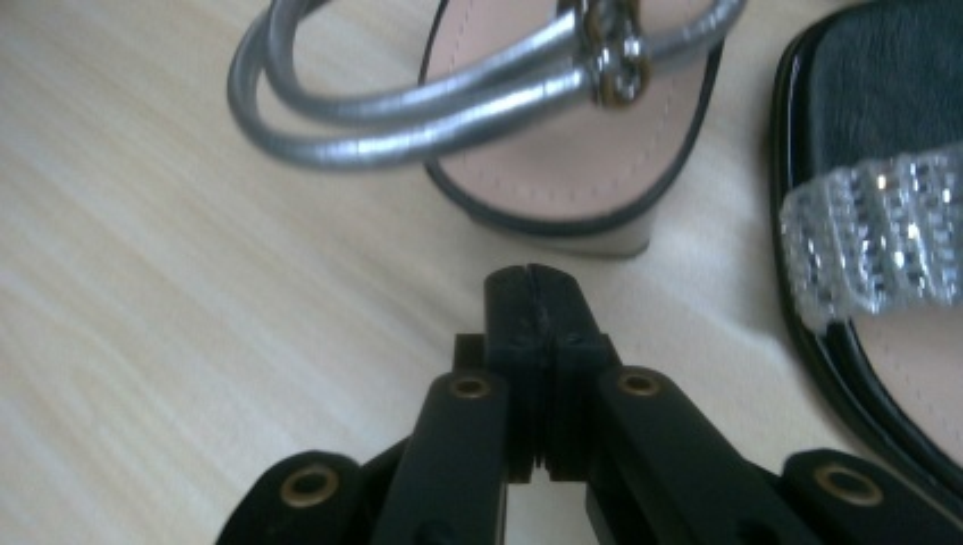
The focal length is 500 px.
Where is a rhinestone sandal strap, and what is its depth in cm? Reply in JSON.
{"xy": [871, 232], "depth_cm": 9.6}
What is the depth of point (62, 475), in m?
0.160
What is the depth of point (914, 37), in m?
0.111
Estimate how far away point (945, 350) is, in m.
0.114
